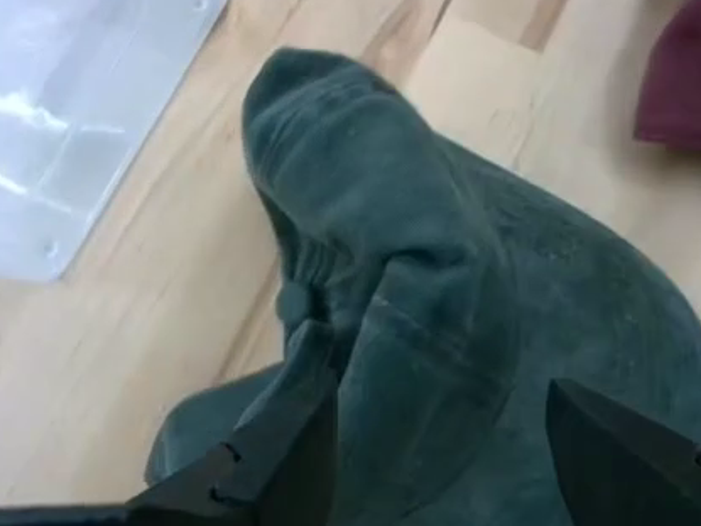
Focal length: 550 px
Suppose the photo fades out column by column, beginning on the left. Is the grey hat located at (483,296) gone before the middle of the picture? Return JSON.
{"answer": "no"}

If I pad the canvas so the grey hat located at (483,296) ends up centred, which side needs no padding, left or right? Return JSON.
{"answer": "left"}

